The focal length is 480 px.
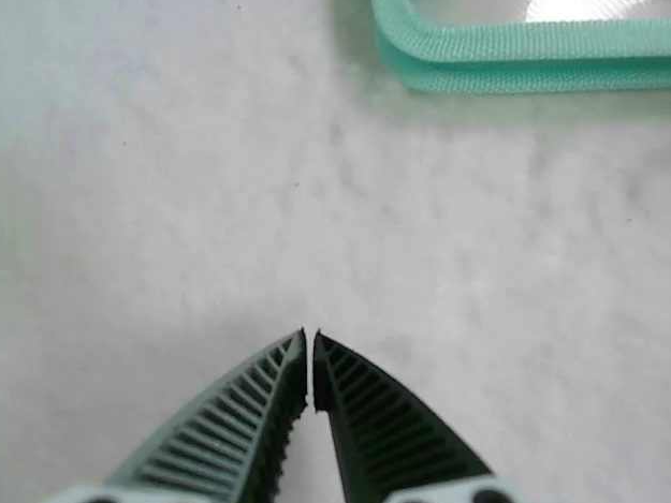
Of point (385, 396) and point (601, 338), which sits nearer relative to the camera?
point (385, 396)

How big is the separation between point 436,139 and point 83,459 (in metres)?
0.207

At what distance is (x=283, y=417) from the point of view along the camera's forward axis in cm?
10.4

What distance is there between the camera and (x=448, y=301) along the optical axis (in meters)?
0.209

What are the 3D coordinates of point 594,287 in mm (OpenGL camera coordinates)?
(109, -15, -206)

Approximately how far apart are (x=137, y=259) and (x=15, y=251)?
5.8cm

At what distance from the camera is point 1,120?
230mm

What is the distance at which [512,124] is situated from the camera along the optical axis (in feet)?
0.713

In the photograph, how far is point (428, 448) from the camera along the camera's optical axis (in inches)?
3.43

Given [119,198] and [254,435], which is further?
[119,198]

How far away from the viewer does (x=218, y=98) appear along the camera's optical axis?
22.6cm

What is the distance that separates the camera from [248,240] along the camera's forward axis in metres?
0.217

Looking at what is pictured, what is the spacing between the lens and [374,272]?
0.696 feet

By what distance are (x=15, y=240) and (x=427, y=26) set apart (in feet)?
0.675

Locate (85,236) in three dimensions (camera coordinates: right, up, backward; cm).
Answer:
(-11.4, 0.7, -22.1)

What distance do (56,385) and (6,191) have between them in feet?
0.304

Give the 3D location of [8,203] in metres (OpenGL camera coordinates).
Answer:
(-0.151, 0.022, -0.225)

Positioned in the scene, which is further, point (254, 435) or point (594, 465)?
point (594, 465)

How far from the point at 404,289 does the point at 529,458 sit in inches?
3.34

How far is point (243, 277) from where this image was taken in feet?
0.705

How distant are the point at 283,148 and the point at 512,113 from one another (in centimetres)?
10.4
